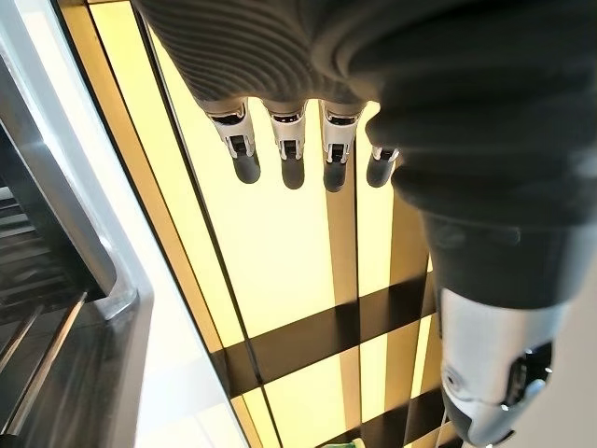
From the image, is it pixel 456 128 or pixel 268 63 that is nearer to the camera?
pixel 456 128

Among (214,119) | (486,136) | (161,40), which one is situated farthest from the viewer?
(214,119)

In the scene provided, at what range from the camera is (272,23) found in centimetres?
6.4

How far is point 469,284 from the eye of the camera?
0.231ft

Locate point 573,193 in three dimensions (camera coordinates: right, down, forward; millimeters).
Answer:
(49, -9, 53)

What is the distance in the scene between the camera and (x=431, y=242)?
73 millimetres

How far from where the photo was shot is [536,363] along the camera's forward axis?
7.6 centimetres

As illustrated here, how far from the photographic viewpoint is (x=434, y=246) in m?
0.07

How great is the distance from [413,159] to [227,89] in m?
0.06

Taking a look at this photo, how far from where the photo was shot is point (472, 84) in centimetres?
5.0

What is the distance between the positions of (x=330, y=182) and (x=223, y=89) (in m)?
0.11

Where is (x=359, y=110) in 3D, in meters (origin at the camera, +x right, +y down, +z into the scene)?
(0.023, -0.055, 0.124)

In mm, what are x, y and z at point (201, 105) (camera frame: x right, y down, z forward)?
(-36, -47, 101)

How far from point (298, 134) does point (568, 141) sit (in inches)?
4.62

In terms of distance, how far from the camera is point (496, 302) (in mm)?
69

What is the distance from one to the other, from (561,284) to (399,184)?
40 mm

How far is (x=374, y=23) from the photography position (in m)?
0.05

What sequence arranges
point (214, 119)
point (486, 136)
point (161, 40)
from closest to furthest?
point (486, 136), point (161, 40), point (214, 119)

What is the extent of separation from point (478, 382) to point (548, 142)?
0.223ft

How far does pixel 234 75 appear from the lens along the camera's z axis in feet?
0.27

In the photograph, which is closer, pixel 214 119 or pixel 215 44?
pixel 215 44

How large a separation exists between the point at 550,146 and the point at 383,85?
32 millimetres
